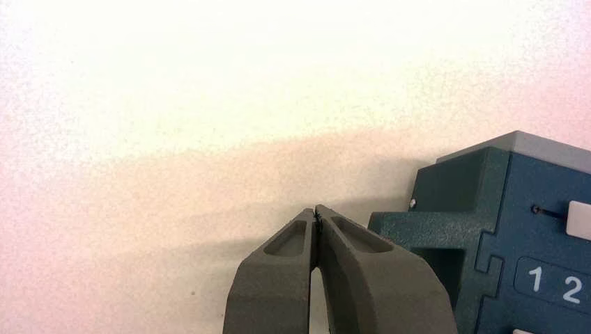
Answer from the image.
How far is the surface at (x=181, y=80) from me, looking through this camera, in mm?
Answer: It's 216 mm away.
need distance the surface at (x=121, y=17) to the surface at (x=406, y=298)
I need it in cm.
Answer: Close to 26.0 cm.
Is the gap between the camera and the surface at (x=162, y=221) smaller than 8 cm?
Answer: No
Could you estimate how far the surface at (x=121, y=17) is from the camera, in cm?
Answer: Looks like 22.2 cm.
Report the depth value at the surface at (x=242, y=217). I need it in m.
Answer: The surface at (x=242, y=217) sits about 0.206 m away.
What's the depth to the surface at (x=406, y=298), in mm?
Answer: The camera is 70 mm from the surface at (x=406, y=298).
